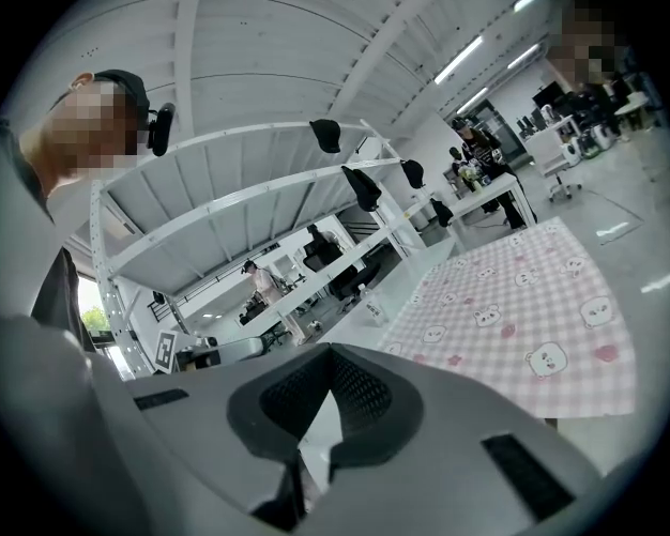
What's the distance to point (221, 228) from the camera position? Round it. 63 cm.
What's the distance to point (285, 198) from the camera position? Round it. 78 cm.
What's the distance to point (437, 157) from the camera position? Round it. 328 cm.
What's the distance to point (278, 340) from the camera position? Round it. 336 cm.
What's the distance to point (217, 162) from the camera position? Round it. 68 cm.
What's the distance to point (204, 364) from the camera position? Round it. 16 cm.
